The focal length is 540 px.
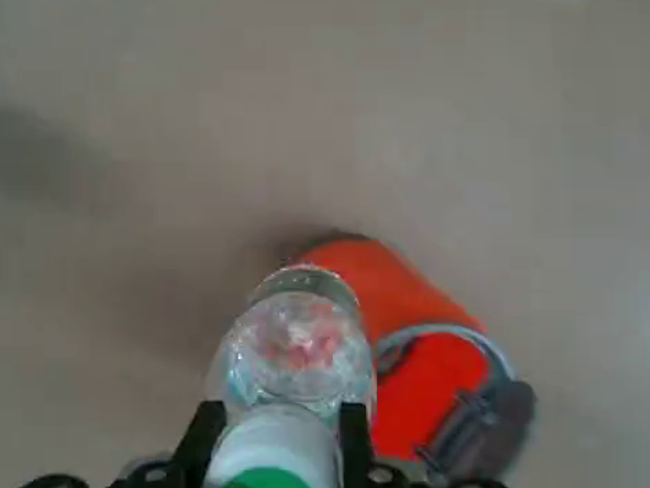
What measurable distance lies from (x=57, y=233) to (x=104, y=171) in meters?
0.076

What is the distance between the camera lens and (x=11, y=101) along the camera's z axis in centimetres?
46.2

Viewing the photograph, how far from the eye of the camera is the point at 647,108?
64.1 cm

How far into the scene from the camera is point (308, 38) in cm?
51.4

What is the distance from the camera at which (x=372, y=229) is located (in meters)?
0.590

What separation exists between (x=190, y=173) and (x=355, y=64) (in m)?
0.194

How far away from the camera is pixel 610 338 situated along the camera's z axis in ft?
2.405

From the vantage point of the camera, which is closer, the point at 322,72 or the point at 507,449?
the point at 507,449

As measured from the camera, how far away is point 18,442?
0.552 m

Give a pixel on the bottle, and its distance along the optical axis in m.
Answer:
(288, 359), 0.171 m

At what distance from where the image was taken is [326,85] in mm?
532

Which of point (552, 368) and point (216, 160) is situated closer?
point (216, 160)

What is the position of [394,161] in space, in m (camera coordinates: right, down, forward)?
(0.073, -0.087, 0.574)

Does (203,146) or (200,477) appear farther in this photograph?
(203,146)

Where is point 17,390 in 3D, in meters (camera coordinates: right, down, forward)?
(-0.315, 0.150, 0.535)

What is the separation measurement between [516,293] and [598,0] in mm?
337

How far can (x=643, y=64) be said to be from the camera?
0.622m

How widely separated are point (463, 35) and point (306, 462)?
1.737 ft
